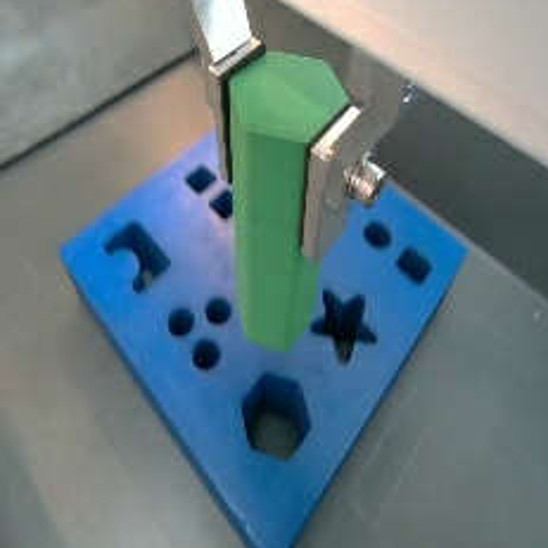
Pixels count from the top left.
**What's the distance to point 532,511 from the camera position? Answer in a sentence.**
Relative to the camera, point 532,511 sits at a depth of 25.4 cm.

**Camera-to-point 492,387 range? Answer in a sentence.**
Point 492,387 has a depth from the camera of 29.5 cm.

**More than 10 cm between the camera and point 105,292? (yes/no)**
yes

